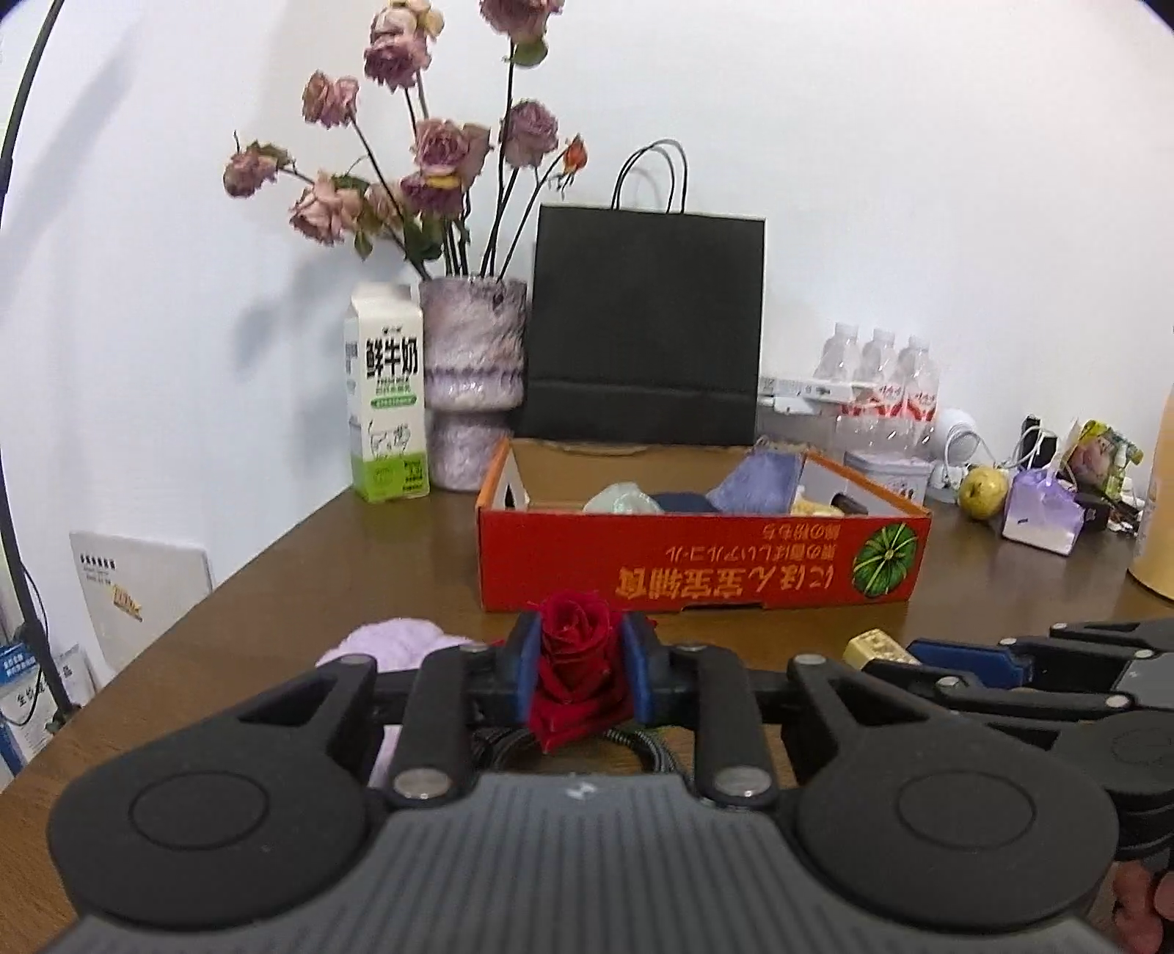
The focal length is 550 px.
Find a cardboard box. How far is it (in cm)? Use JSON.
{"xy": [540, 544], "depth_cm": 33.8}
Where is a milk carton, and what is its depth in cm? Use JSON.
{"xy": [385, 323], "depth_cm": 52.9}
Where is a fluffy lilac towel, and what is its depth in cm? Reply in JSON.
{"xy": [397, 643], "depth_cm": 21.1}
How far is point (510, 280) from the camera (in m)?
0.574
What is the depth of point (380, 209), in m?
0.538
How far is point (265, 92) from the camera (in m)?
0.576
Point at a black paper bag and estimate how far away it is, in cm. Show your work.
Pixel: (646, 316)
Endpoints: (530, 320), (760, 336)
Span in pixels = sqrt((760 - 530)^2 + (336 - 320)^2) = 231 px
Real span ≈ 25.4 cm
Distance = focal length * real span / span in pixels = 550 * 25.4 / 231 = 60.5 cm
